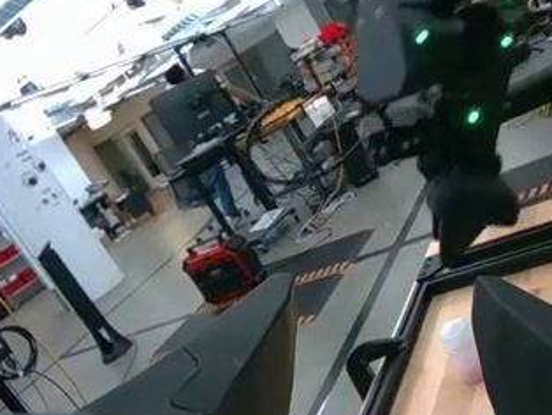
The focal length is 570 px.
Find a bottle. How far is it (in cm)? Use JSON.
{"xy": [457, 336], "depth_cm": 61.9}
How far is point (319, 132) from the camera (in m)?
5.071
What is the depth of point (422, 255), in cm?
309.7
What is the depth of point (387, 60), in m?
0.404
